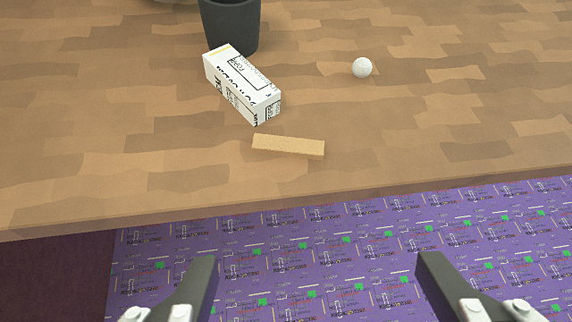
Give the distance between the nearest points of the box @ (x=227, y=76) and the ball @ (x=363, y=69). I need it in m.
0.116
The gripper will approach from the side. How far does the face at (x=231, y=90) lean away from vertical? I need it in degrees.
1
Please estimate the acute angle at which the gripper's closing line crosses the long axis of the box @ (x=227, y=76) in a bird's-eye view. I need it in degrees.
51
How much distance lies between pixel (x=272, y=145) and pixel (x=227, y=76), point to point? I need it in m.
0.093
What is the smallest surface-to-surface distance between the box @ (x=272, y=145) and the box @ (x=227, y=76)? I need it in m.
0.014
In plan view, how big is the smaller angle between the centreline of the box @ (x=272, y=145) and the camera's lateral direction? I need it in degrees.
5
